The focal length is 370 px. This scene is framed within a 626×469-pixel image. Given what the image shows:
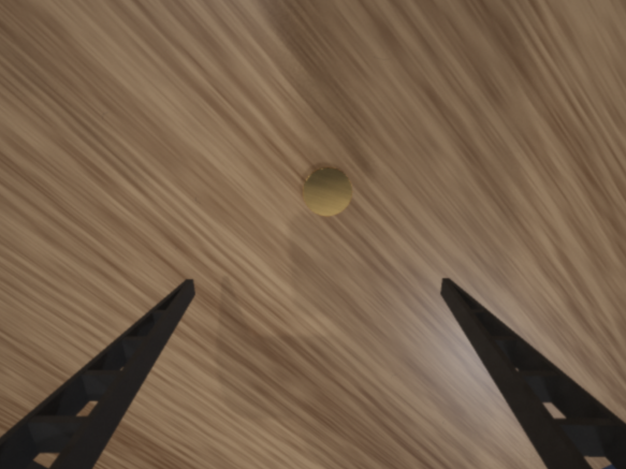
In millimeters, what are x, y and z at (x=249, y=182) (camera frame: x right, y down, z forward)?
(-25, -21, 147)

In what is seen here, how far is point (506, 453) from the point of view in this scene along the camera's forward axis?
20.8 centimetres

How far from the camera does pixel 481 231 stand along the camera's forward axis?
0.516 ft

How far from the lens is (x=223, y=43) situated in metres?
0.128

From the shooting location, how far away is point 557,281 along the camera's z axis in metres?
0.167

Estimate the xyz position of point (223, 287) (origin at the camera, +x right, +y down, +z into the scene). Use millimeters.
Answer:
(-40, 23, 164)

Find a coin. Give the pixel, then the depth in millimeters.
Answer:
(326, 191), 147 millimeters

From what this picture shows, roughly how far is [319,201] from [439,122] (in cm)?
5.4

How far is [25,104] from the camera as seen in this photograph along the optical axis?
5.27 inches

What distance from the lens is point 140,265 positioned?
15.9cm

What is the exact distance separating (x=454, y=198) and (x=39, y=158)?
164 mm

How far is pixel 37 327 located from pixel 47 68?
11.5cm

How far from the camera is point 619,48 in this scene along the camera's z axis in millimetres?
133

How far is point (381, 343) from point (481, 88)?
118 mm

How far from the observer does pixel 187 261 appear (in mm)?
159
